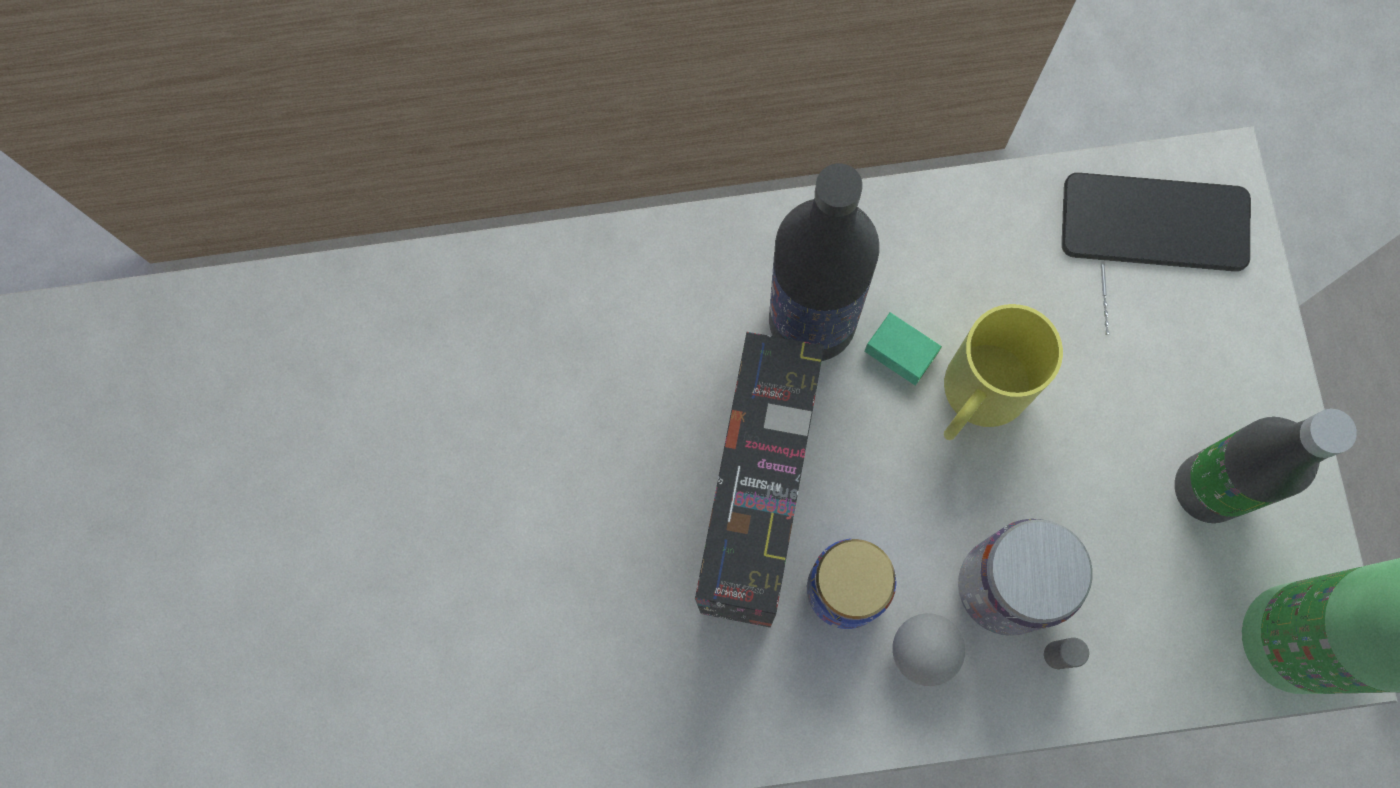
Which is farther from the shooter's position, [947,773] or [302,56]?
[947,773]

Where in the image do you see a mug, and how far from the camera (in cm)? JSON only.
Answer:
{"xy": [1005, 362], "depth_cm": 111.8}

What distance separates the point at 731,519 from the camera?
3.072 feet

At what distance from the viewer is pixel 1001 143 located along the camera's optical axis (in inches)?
80.34

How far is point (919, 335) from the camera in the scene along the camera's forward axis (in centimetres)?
110.4

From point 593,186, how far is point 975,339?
1.019 m

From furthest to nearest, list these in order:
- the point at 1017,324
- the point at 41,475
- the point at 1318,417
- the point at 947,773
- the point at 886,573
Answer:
the point at 947,773
the point at 41,475
the point at 1017,324
the point at 886,573
the point at 1318,417

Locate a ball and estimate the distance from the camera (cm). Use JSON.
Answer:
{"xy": [928, 649], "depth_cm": 101.3}

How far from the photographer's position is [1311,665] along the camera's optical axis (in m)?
0.952

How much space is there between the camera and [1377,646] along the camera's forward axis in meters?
0.845

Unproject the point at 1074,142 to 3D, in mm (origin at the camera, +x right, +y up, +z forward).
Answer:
(588, 395, 2063)

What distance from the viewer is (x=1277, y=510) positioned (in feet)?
3.565

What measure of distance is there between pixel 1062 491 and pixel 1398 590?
302 mm

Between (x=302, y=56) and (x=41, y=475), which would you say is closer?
(x=41, y=475)

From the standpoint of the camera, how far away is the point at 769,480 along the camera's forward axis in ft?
3.091

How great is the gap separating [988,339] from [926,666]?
0.280 meters

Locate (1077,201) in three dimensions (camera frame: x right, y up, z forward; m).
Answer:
(0.329, 0.168, 1.145)

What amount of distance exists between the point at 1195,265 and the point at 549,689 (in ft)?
2.145

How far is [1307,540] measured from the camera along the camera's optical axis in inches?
42.53
